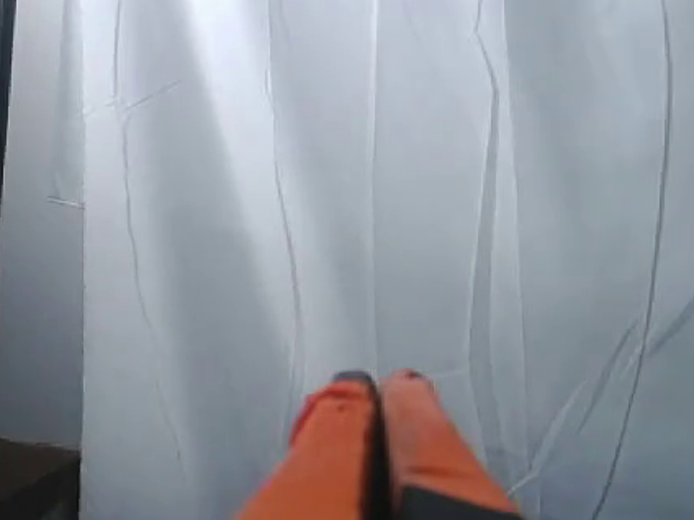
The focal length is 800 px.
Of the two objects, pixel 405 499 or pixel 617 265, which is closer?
pixel 405 499

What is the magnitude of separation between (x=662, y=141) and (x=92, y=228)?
571mm

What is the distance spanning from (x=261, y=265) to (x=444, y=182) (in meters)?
0.20

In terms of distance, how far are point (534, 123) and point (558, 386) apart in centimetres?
26.4

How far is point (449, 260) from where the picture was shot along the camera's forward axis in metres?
0.80

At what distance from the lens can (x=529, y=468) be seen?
821mm

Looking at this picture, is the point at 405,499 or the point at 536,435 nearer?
the point at 405,499

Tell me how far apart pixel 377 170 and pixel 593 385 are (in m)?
0.30

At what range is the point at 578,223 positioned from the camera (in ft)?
2.58

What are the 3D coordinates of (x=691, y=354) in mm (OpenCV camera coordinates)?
(337, 92, 789)

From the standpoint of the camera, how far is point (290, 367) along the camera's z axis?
830 mm

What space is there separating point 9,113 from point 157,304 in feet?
0.91

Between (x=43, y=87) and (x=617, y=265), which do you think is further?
(x=43, y=87)

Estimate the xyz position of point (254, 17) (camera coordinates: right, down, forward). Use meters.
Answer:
(-0.092, -0.242, 0.793)

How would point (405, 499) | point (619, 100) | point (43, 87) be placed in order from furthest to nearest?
1. point (43, 87)
2. point (619, 100)
3. point (405, 499)

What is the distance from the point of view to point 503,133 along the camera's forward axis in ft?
2.57

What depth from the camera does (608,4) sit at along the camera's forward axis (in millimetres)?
762

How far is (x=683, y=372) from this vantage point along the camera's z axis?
2.597 feet

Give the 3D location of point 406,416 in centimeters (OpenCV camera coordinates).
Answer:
(0.7, 1.9, 10.0)

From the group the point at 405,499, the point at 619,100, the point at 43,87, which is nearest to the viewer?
the point at 405,499

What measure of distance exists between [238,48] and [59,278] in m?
0.36

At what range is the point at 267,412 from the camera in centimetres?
83.4

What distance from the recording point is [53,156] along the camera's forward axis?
2.893ft
